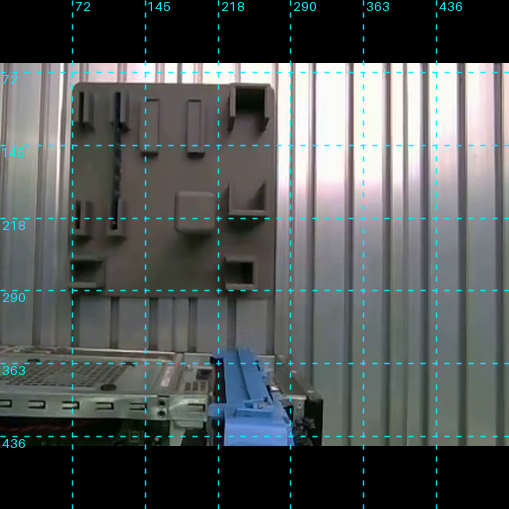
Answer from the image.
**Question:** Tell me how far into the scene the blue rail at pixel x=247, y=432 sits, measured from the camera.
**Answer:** 12.9 cm

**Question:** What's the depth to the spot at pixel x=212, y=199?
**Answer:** 33.5 cm

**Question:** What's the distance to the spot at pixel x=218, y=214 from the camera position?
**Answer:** 47.0 cm

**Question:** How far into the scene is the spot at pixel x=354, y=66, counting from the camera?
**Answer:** 49.5 cm

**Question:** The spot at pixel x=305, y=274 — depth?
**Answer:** 48.4 cm

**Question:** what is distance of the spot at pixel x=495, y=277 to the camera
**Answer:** 50.2 cm

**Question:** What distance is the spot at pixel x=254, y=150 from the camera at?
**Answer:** 47.4 cm

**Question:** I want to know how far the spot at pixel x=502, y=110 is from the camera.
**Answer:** 50.9 cm

